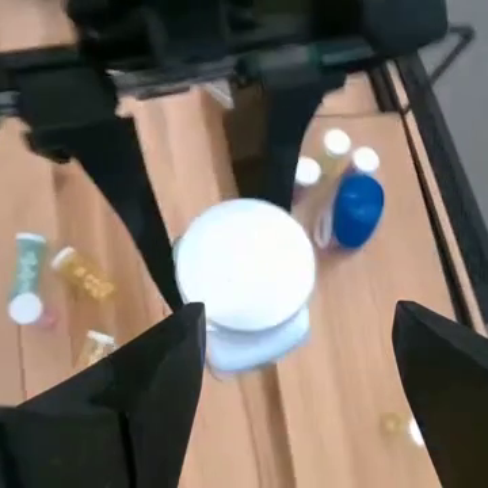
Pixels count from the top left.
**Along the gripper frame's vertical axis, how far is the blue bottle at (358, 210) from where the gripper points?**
down 47 millimetres

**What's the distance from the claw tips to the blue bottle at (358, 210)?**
275 millimetres

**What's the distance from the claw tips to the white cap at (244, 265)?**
24 millimetres

